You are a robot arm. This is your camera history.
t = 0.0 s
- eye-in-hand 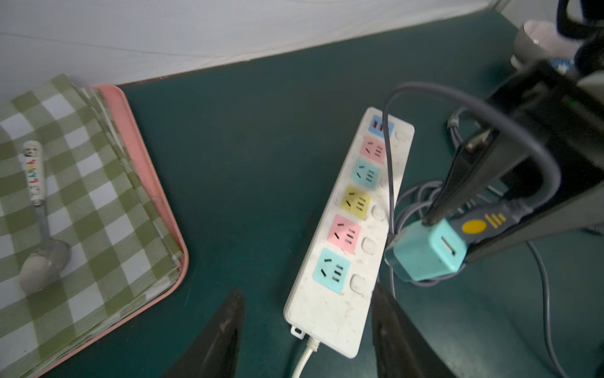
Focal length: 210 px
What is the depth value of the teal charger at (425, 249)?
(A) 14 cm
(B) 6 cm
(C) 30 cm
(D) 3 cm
A
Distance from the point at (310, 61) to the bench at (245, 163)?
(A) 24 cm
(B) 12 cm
A
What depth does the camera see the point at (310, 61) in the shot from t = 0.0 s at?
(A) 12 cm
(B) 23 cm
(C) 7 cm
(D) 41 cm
D
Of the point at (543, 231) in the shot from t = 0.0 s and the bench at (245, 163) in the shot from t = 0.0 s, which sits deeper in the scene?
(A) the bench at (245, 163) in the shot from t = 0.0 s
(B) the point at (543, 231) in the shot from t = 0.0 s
A
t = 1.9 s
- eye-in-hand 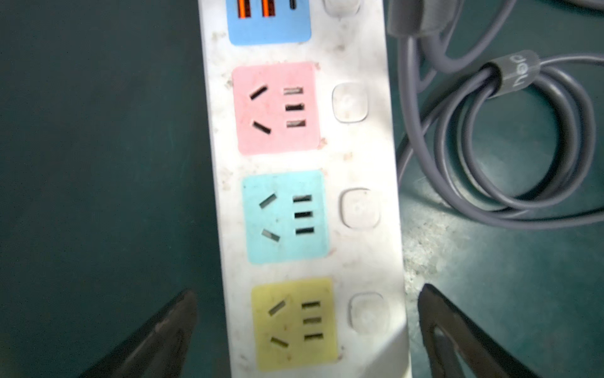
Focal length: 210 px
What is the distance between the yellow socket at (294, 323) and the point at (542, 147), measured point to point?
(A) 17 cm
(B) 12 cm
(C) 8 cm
A
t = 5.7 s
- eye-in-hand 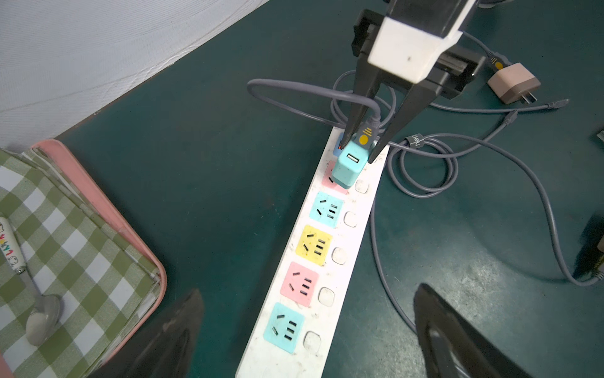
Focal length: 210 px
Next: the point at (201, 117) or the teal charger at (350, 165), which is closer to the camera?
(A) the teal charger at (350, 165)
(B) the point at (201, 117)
A
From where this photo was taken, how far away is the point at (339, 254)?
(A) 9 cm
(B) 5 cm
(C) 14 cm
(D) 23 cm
D
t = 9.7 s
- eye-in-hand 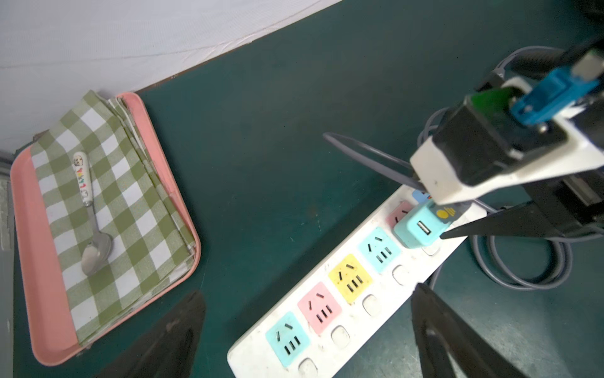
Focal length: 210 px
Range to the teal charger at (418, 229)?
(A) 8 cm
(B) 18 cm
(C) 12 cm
B
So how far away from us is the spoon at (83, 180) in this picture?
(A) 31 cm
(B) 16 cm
A
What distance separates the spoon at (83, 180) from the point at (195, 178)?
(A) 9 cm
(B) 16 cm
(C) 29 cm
B
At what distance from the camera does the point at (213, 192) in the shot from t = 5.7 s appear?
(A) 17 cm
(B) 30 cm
B
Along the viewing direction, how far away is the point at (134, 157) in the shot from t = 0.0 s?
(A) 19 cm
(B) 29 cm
B
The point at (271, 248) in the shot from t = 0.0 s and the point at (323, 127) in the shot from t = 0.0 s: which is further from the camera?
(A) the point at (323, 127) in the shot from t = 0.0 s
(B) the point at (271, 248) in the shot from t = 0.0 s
A
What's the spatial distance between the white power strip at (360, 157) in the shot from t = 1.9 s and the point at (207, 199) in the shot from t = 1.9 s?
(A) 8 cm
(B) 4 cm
A
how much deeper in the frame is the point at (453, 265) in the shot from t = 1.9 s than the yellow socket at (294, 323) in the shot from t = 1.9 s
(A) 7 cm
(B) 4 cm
B
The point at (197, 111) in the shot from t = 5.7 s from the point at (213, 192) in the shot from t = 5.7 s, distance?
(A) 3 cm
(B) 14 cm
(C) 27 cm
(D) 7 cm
B
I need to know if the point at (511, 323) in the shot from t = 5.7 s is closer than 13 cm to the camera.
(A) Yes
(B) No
B
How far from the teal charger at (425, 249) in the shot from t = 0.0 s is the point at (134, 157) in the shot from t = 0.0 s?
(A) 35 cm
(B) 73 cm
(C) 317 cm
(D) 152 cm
A
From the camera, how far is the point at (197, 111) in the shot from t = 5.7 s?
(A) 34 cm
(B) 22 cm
A
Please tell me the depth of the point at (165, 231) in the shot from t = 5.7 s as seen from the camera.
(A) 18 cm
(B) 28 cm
B
